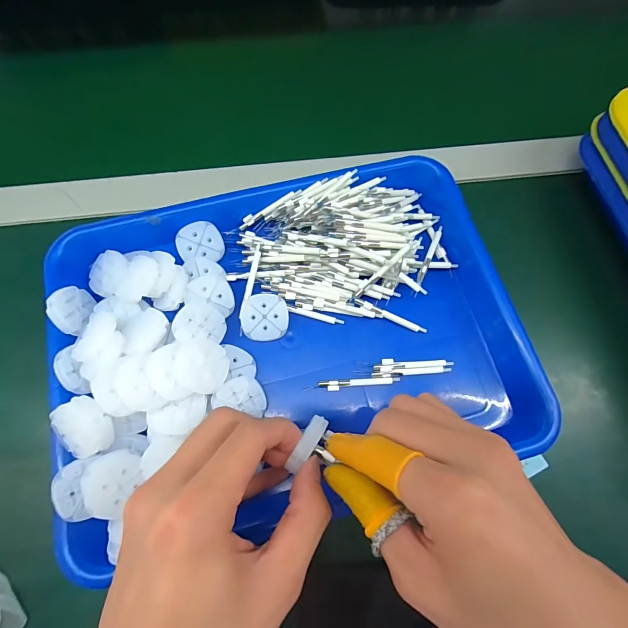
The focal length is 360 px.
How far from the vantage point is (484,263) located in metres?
0.28

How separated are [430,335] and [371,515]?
0.15m

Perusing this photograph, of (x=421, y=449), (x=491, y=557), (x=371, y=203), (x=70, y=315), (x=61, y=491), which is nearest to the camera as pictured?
(x=491, y=557)

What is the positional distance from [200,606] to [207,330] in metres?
0.16

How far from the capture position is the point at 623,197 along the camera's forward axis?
29.1 cm

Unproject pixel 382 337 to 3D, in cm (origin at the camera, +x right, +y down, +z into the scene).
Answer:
(5.3, 1.8, 27.8)

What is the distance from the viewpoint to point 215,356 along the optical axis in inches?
9.44

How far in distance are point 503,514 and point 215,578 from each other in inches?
4.39

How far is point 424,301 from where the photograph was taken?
0.29 metres

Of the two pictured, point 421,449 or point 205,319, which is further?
point 205,319

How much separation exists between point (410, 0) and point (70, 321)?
58.9 centimetres

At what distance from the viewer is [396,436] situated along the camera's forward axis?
171 mm

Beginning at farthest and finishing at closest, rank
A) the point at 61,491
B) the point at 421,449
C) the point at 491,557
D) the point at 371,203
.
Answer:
1. the point at 371,203
2. the point at 61,491
3. the point at 421,449
4. the point at 491,557

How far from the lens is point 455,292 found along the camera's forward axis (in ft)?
0.97

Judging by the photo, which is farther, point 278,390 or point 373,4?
point 373,4

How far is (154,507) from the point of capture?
14.3 centimetres

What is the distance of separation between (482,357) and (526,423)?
5.4cm

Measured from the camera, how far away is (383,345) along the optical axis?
0.910ft

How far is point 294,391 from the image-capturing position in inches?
10.36

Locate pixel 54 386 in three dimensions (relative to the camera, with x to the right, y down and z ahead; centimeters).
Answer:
(-16.9, 4.7, 23.4)

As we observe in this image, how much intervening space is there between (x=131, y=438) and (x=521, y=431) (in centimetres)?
26.8

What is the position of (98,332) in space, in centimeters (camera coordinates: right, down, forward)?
(-14.2, 1.2, 23.7)

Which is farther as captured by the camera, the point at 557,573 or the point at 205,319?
the point at 205,319
